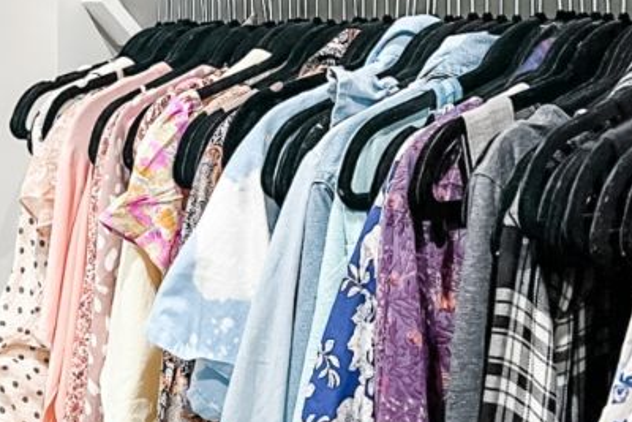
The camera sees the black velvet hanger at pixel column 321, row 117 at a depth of 1.9 m.
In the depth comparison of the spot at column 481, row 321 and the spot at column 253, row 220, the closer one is the spot at column 481, row 321.
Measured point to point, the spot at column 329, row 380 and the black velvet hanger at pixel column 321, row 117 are 0.3 m apart.
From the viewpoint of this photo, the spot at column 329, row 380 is 1.8 m away.
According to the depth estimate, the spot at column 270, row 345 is 1.9 m from the camera.
